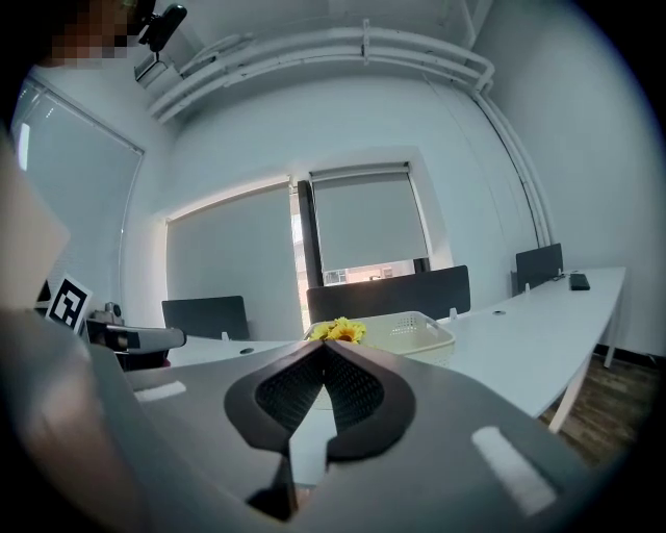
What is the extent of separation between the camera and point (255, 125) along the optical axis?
89.1cm

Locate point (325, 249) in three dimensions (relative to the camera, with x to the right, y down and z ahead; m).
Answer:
(-0.030, -0.085, 0.940)

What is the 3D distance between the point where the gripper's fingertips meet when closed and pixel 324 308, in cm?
58.6

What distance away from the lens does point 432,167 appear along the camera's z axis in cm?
75.2

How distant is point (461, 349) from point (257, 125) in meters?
1.706

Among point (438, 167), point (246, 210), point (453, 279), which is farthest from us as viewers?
point (246, 210)

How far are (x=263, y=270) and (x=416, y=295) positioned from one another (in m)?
0.839

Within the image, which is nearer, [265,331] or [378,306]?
[378,306]

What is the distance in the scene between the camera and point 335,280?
3.259 feet

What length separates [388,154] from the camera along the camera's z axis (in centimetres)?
84.7

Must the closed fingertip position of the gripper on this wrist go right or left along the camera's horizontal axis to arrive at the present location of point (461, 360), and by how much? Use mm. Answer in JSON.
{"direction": "right", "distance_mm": 385}

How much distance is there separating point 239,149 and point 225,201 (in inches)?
15.36

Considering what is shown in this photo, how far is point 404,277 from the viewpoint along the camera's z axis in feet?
2.116

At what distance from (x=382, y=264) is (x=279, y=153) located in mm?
947

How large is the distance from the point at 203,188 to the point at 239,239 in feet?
1.604

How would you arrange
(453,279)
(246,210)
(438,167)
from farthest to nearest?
(246,210) > (438,167) > (453,279)

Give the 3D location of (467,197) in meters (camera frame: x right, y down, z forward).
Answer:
(0.826, -0.397, 0.724)

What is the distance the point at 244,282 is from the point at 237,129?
46.73 inches

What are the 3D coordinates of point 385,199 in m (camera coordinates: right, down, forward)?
(0.357, -0.413, 0.941)

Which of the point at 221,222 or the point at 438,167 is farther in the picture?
the point at 221,222

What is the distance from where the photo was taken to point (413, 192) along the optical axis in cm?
93.2

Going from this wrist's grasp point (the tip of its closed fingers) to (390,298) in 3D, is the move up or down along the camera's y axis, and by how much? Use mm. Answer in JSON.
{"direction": "down", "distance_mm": 98}

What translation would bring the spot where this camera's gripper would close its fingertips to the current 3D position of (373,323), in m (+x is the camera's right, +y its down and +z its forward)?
(0.148, 0.143, 0.381)

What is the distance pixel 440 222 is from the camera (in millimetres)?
743

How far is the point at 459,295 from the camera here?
0.613 meters

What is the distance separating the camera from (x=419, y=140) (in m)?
0.778
